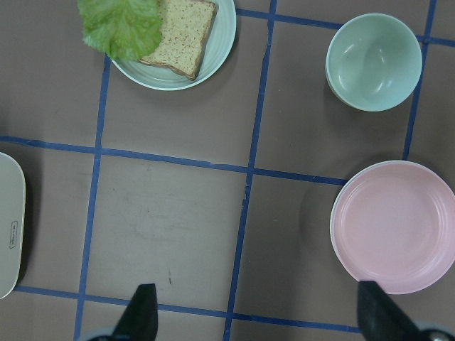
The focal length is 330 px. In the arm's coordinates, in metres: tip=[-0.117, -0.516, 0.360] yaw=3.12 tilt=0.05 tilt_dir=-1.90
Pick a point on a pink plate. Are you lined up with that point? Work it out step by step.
Pink plate: at (392, 219)
Where the gripper would land: (234, 193)
Error right in the picture ≈ 0.253 m
Error up in the picture ≈ -0.044 m
Picture right, in the arm's axes = (cos(yaw), sin(yaw)) = (cos(3.12), sin(3.12)) = (-1.000, 0.022)
Picture up, in the arm's axes = (-sin(yaw), cos(yaw)) = (-0.022, -1.000)
Move = error right × picture right + error up × picture up = 0.253 × (-1.000, 0.022) + (-0.044) × (-0.022, -1.000) = (-0.252, 0.050) m
Target = tip + move = (-0.117, -0.516) + (-0.252, 0.050) = (-0.369, -0.466) m
Distance to move = √((-0.252)² + 0.050²) = 0.257 m
Lined up (within 0.02 m)? 0.257 ≥ 0.02, so no
